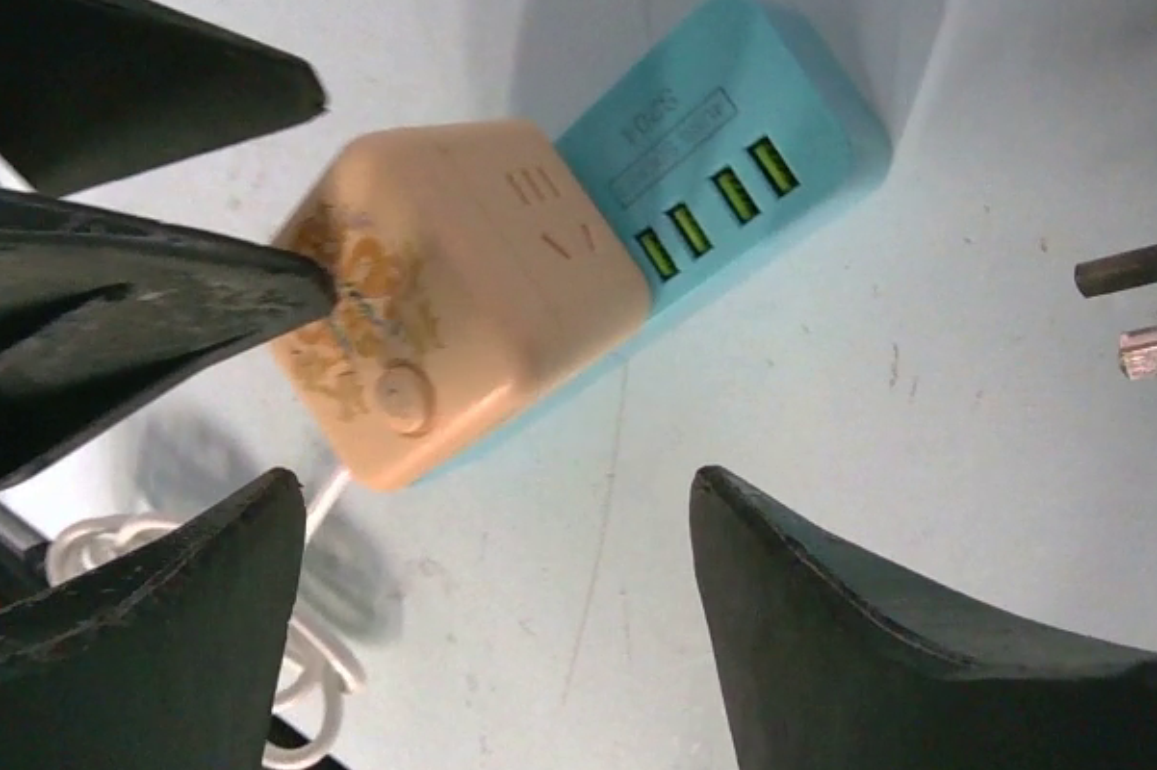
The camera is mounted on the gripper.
Q1. From the camera's view, to reach the beige cube-shaped plastic plug adapter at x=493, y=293, which way must the blue power strip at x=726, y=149 travel horizontally?
A1. Left

Q2. Is the blue power strip located up or down from the beige cube-shaped plastic plug adapter, as seen in the picture?
A2. Up

Q3. Is the beige cube-shaped plastic plug adapter narrow enough for fingers limited to a 3 cm opening?
A3. No

